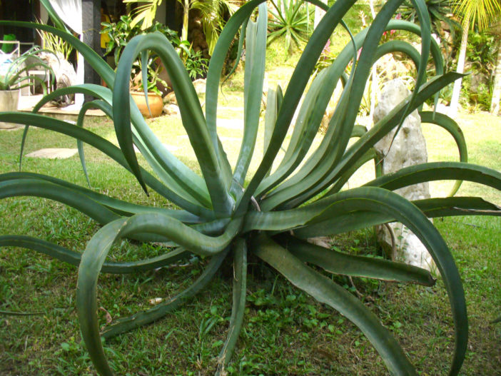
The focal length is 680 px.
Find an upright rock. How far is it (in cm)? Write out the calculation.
Pixel: (397, 161)
Opposite edges: (395, 80), (411, 264)
Size in the image = sqrt((411 - 395)**2 + (264 - 80)**2) = 185 px
Real size ~ 110.0 cm
Distance = focal length * real size / size in the image = 680 * 110.0 / 185 = 404.3 cm
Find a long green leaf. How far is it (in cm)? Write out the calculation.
Pixel: (351, 153)
Opposite edges: (264, 210), (458, 74)
Size in the image = sqrt((458 - 264)**2 + (210 - 74)**2) = 237 px
Real size ~ 123.5 cm
Distance = focal length * real size / size in the image = 680 * 123.5 / 237 = 354.3 cm
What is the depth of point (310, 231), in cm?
354.5
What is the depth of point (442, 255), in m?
3.034
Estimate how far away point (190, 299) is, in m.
3.577
